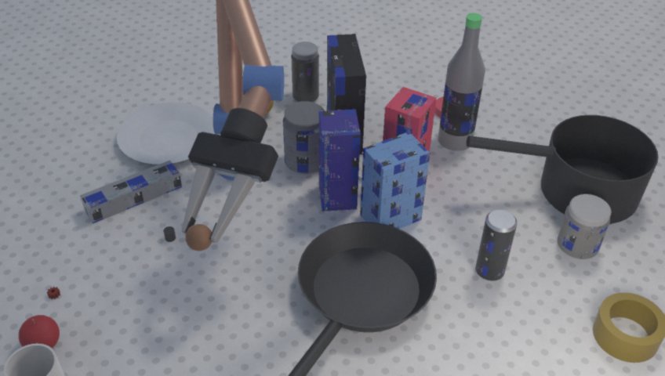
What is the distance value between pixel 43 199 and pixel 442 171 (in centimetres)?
80.4

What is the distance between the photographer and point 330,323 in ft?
3.987

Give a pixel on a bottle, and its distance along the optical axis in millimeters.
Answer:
(463, 89), 1497 millimeters

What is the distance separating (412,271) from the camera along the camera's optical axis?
4.432 ft

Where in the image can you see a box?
(131, 191)

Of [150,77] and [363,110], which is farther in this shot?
[150,77]

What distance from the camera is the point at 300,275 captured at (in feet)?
4.243

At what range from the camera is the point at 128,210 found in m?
1.464

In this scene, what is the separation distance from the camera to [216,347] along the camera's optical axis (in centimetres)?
123.2

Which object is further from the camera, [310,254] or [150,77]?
[150,77]

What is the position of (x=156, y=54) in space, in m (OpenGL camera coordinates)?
(-0.437, 0.332, -1.867)

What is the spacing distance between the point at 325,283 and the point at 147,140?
0.551 meters

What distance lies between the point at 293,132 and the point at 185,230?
371 millimetres

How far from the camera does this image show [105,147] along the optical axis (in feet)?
5.257

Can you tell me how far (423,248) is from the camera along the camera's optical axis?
4.387 ft

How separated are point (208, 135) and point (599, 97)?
0.981 meters

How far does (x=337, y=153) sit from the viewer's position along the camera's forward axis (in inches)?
53.84

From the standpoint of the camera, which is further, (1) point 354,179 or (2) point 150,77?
(2) point 150,77

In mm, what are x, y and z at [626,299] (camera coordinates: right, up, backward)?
(491, -186, -1252)
